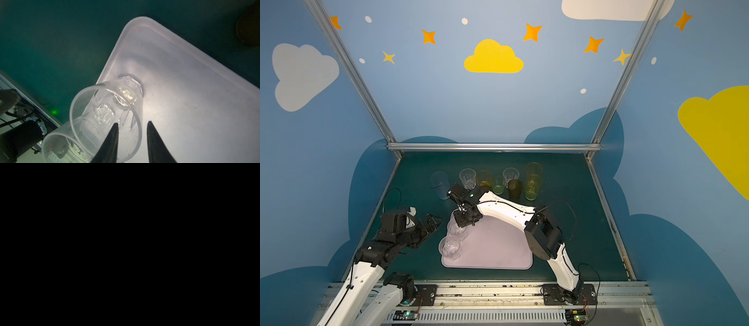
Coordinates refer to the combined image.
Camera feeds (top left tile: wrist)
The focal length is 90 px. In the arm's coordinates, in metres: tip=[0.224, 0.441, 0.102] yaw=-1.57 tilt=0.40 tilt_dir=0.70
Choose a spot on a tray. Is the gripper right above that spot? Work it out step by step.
Tray: pixel (189, 91)
Where the gripper would land: (140, 96)
Gap right in the picture: about 0.081 m
Gap up in the picture: about 0.015 m
Picture right, in the arm's axes = (cos(yaw), sin(yaw)) = (cos(-1.57), sin(-1.57)) = (0.001, -1.000)
Picture up, in the arm's axes = (-sin(yaw), cos(yaw)) = (1.000, 0.001)
Move = gap right * picture right + gap up * picture up = 0.081 * (0.001, -1.000) + 0.015 * (1.000, 0.001) = (0.015, -0.081) m
Target = tip + move = (0.224, 0.441) + (0.015, -0.081) = (0.239, 0.360) m
Distance to move = sqrt(0.015^2 + (-0.081)^2) = 0.082 m
Lined up (within 0.02 m)? 0.082 >= 0.02, so no
